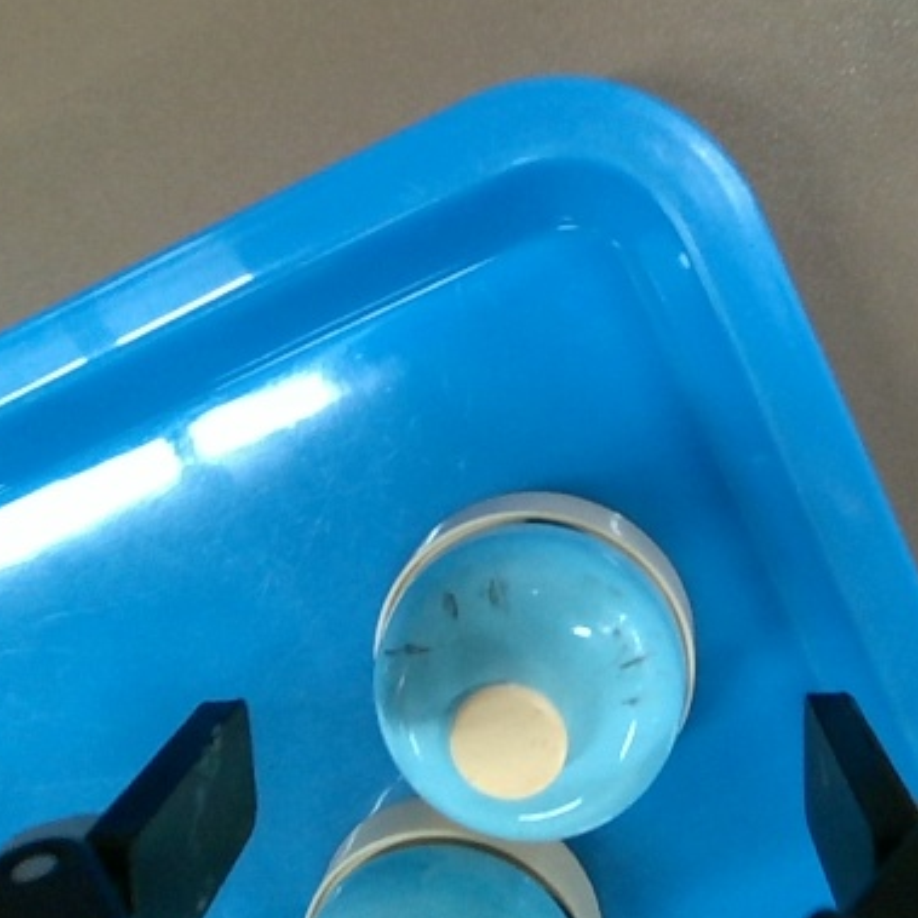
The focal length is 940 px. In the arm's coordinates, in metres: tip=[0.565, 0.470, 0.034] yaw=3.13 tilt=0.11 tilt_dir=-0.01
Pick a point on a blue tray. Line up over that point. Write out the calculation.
Blue tray: at (144, 507)
Where the gripper would land: (528, 713)
Offset right in the picture ~ -0.087 m
Offset up in the picture ~ 0.028 m
Picture right, in the arm's axes = (cos(yaw), sin(yaw)) = (cos(3.13), sin(3.13)) = (-1.000, 0.012)
Picture up, in the arm's axes = (-sin(yaw), cos(yaw)) = (-0.012, -1.000)
Move = offset right * picture right + offset up * picture up = -0.087 * (-1.000, 0.012) + 0.028 * (-0.012, -1.000) = (0.087, -0.029) m
New position = tip + move = (0.565, 0.470) + (0.087, -0.029) = (0.652, 0.441) m
Length of the move = sqrt(0.087**2 + (-0.029)**2) = 0.092 m
Lined up already (within 0.02 m)? 0.092 >= 0.02, so no
